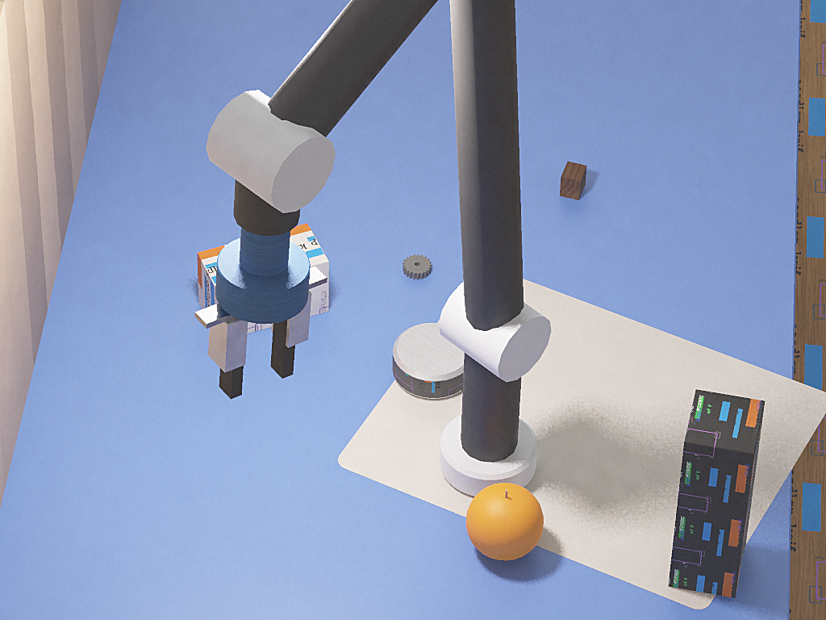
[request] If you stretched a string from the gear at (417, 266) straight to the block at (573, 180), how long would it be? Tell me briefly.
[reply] Somewhere around 0.21 m.
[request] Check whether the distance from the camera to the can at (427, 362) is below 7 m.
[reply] yep
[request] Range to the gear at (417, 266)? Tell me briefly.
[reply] The camera is 3.71 m from the gear at (417, 266).
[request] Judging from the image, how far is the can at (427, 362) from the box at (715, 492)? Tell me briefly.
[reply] Close to 0.41 m.
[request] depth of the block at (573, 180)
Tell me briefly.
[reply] Around 3.78 m.
